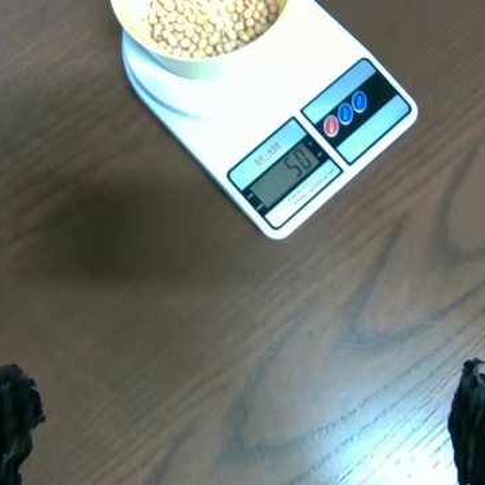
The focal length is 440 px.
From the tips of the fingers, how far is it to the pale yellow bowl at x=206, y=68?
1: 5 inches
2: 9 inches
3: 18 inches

2

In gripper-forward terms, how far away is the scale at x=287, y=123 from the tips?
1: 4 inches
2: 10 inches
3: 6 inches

2

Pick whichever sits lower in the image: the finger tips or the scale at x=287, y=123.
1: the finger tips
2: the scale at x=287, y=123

1

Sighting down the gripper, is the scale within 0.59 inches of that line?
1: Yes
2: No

2

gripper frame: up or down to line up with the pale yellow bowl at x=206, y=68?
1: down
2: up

2

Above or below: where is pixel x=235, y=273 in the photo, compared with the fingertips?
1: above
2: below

1

